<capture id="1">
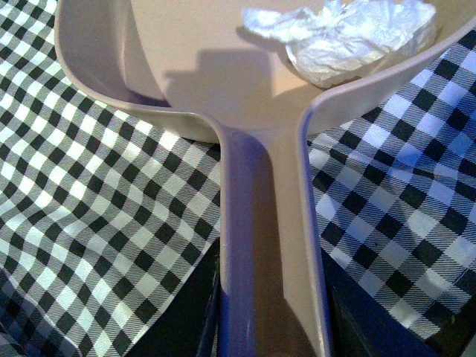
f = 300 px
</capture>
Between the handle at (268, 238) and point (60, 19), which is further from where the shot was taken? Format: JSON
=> {"estimate": "point (60, 19)"}
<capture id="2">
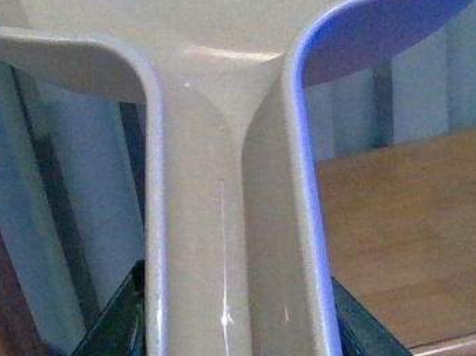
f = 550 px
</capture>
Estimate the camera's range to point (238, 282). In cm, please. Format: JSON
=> {"estimate_cm": 9.7}
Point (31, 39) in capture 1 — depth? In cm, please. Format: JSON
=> {"estimate_cm": 24.2}
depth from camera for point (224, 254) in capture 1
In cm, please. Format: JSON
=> {"estimate_cm": 8.2}
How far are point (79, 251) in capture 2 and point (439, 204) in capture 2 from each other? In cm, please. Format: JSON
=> {"estimate_cm": 52.0}
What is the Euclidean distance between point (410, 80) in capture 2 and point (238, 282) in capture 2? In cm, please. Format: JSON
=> {"estimate_cm": 78.0}
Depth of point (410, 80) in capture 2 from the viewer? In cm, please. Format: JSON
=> {"estimate_cm": 82.0}
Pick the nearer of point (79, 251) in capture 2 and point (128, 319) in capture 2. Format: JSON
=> {"estimate": "point (128, 319) in capture 2"}
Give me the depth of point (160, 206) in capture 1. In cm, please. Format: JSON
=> {"estimate_cm": 18.2}
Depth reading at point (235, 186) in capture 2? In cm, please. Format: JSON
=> {"estimate_cm": 10.6}
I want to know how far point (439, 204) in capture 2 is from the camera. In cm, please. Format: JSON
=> {"estimate_cm": 71.0}
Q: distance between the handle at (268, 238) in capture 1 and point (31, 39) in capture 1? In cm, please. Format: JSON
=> {"estimate_cm": 26.9}
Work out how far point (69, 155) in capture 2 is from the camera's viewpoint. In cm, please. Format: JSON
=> {"estimate_cm": 73.8}
